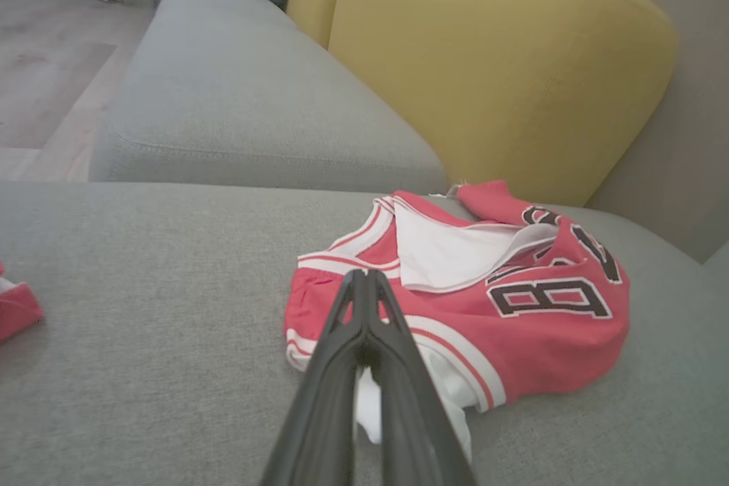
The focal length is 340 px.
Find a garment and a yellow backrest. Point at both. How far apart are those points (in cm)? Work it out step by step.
Garment: at (510, 285), depth ≈ 21.4 cm
Yellow backrest: at (522, 69), depth ≈ 53.4 cm
Gap in the image plane ≈ 35.2 cm
Depth gap = 53.4 - 21.4 = 32.0 cm
Straight-line distance = √(gap in the image plane² + depth gap²) = √(35.2² + 32.0²) = 47.6 cm
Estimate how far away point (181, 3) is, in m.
1.153
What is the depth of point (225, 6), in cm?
127.7
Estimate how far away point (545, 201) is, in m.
0.656
